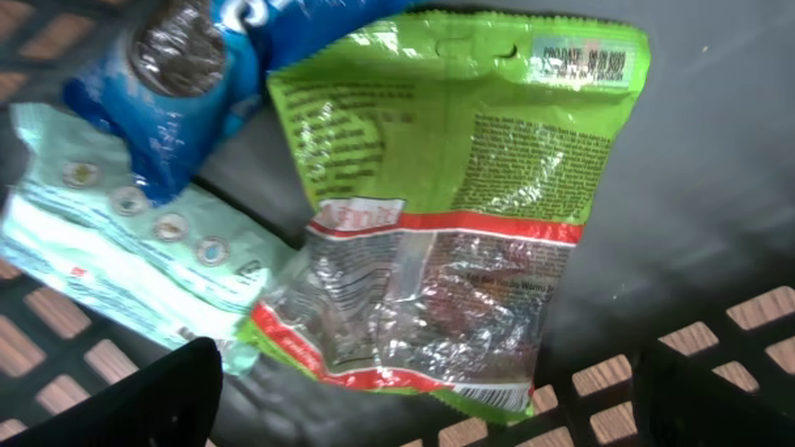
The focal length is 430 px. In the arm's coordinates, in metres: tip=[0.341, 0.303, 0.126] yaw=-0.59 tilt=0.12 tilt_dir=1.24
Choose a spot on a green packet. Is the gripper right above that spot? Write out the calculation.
Green packet: pixel (445, 211)
Spot straight below the gripper: (424, 240)
Gap right in the image ≈ 0.008 m
Gap up in the image ≈ 0.011 m
Image right, in the arm's axes = (cos(yaw), sin(yaw)) = (cos(-0.59), sin(-0.59)) = (0.831, -0.556)
Image up, in the arm's axes = (-sin(yaw), cos(yaw)) = (0.556, 0.831)
Move = gap right · image right + gap up · image up = 0.008 · (0.831, -0.556) + 0.011 · (0.556, 0.831) = (0.013, 0.005) m
Goal = tip + move = (0.341, 0.303) + (0.013, 0.005) = (0.354, 0.308) m
Length of the move = √(0.013² + 0.005²) = 0.014 m
Lined up (within 0.02 m)? 0.014 < 0.02, so yes
